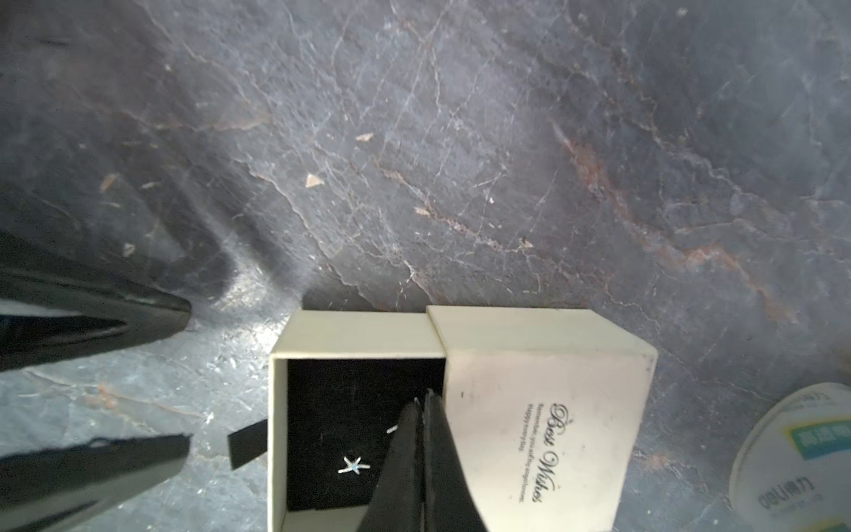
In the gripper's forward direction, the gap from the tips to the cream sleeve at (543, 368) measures 0.011 meters.
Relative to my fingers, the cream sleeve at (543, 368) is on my right.
